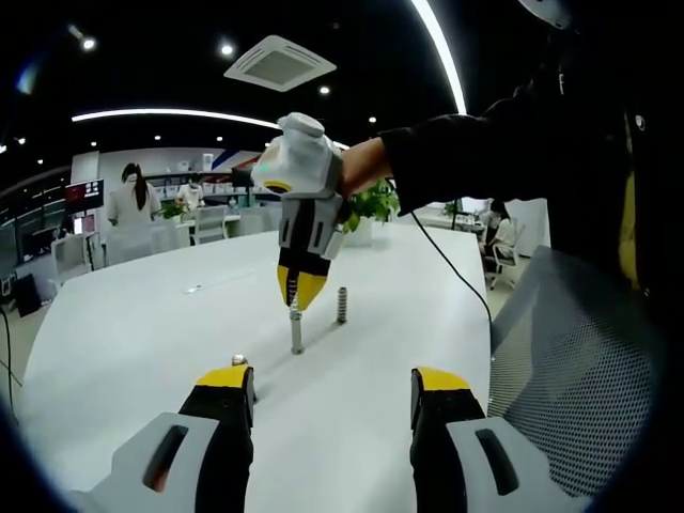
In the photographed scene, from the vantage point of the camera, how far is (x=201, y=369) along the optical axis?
0.222 metres

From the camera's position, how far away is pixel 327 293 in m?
0.472

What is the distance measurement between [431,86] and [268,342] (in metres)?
3.944

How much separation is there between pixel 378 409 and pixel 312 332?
6.51 inches

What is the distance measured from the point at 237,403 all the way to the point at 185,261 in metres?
0.826

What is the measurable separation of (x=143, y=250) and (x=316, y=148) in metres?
1.185

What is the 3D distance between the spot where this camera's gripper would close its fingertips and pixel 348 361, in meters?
0.160

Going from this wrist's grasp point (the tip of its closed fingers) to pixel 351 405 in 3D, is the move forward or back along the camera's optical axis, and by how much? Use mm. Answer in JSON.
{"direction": "forward", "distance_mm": 78}

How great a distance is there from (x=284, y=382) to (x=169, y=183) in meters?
5.735

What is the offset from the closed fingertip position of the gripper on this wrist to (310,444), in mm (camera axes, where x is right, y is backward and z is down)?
(-26, -31, 94)

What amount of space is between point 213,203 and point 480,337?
6.168 m

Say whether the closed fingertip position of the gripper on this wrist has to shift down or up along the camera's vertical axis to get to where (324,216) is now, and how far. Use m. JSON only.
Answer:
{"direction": "up", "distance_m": 0.108}

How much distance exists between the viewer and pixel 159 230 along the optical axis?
92.8cm

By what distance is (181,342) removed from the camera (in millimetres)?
265

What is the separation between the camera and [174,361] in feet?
0.728

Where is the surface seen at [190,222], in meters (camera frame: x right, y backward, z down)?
(-2.038, -2.632, -0.579)

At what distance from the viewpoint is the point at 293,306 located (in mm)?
259

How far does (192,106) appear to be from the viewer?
253.8 centimetres

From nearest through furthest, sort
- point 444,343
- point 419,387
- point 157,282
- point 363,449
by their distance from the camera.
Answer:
1. point 419,387
2. point 363,449
3. point 444,343
4. point 157,282

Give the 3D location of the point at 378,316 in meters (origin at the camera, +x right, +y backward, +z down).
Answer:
(0.071, -0.375, 0.090)

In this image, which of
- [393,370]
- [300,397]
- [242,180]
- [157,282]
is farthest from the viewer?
[242,180]

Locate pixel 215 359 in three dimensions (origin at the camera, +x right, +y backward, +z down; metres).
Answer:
(-0.158, -0.243, 0.123)

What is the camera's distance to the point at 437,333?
0.316m

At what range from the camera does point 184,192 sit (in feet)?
11.561

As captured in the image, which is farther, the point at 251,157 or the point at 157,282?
the point at 251,157

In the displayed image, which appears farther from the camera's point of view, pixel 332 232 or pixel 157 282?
pixel 157 282

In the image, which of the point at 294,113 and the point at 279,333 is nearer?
the point at 294,113
